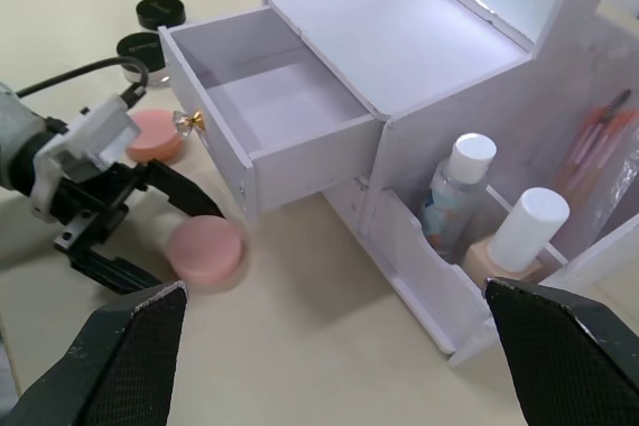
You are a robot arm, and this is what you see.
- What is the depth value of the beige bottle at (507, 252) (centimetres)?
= 23.9
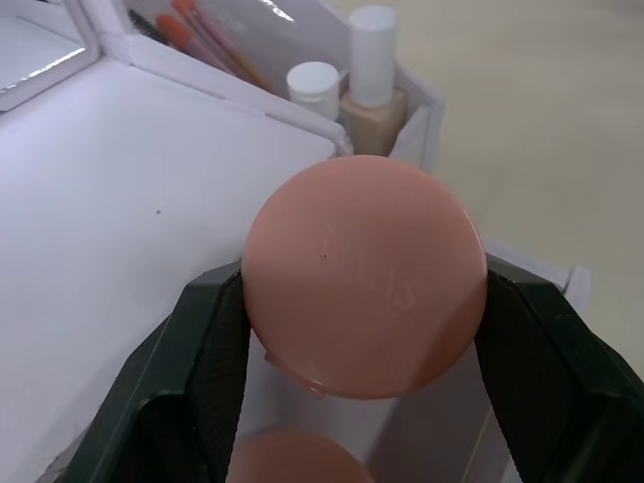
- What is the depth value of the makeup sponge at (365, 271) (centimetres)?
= 8.4
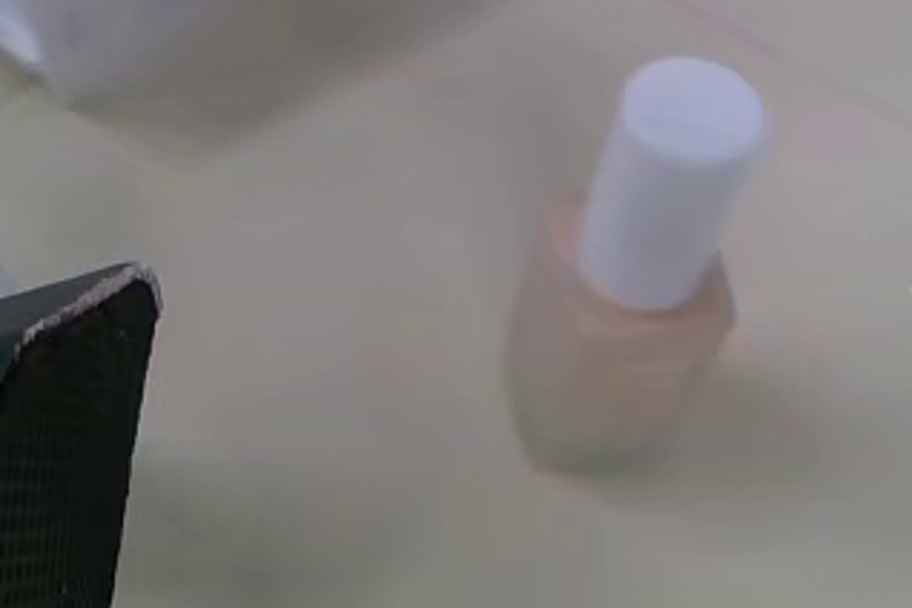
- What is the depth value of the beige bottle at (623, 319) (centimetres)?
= 20.5
